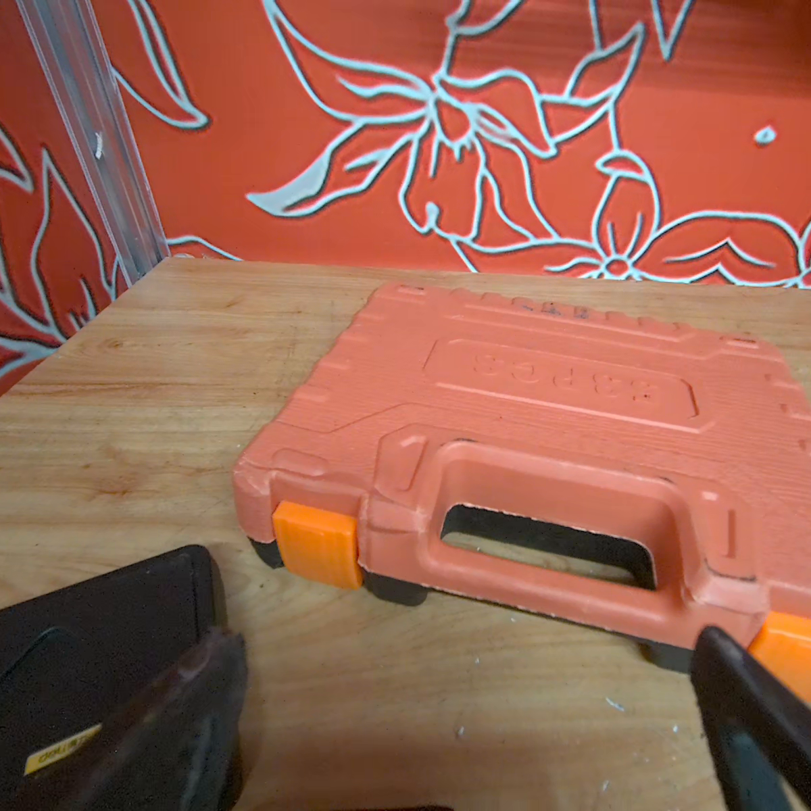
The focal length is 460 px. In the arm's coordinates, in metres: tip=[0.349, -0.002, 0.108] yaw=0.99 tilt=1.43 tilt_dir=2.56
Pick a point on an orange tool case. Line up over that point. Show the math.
Orange tool case: at (569, 457)
Going straight down, the gripper lands at: (453, 810)
Gap right in the picture ≈ 0.045 m
Gap up in the picture ≈ 0.097 m
Picture right, in the arm's axes = (cos(yaw), sin(yaw)) = (cos(0.99), sin(0.99)) = (0.549, 0.836)
Picture up, in the arm's axes = (-sin(yaw), cos(yaw)) = (-0.836, 0.549)
Move = gap right × picture right + gap up × picture up = 0.045 × (0.549, 0.836) + 0.097 × (-0.836, 0.549) = (-0.056, 0.091) m
Goal = tip + move = (0.349, -0.002) + (-0.056, 0.091) = (0.293, 0.089) m
Length of the move = √((-0.056)² + 0.091²) = 0.107 m
Already lined up (within 0.02 m)? 0.107 ≥ 0.02, so no
